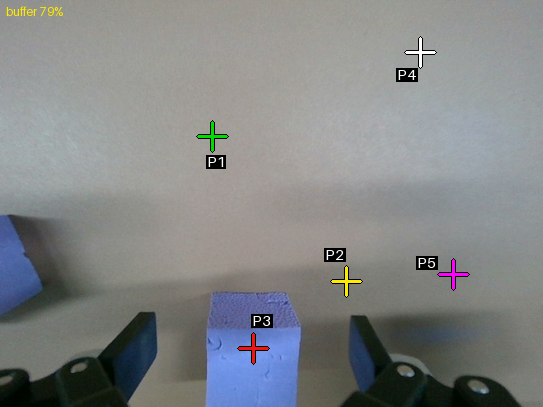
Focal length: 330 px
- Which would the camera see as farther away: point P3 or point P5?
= point P5
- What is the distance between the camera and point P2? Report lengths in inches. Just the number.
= 10.8
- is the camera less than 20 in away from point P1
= yes
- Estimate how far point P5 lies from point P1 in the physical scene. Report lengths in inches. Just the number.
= 9.3
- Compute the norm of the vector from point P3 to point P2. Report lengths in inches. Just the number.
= 4.2
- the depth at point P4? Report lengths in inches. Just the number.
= 10.3
